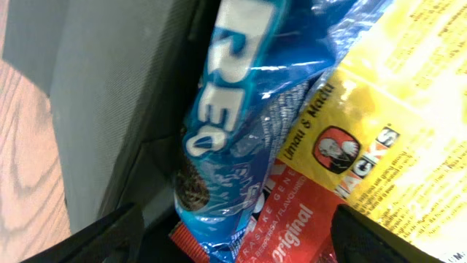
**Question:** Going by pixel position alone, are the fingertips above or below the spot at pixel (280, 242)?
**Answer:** The fingertips appear above the spot at pixel (280, 242) in the picture.

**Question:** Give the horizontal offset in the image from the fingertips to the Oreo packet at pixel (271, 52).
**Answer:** Estimate: 1.1 centimetres to the right.

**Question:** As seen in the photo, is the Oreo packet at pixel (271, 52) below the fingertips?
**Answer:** No.

